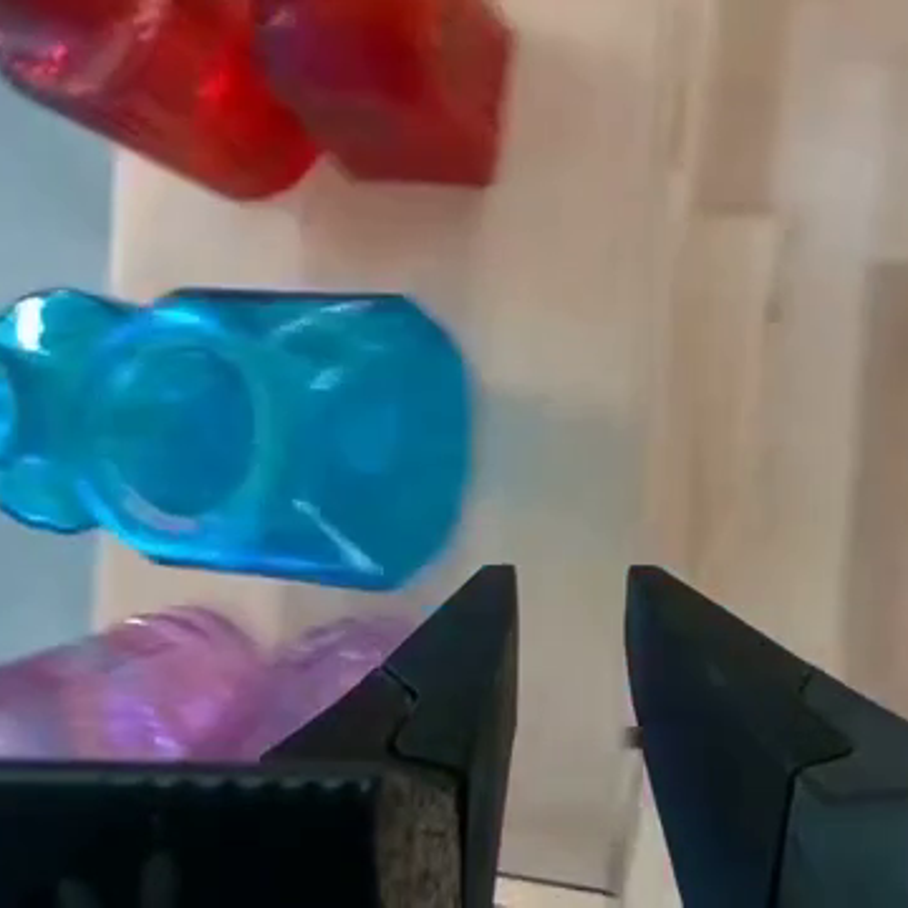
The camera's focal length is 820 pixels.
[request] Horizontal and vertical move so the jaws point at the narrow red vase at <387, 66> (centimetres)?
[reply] The offset is 4.1 cm left and 7.9 cm up.
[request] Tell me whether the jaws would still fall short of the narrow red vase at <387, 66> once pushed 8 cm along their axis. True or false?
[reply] true
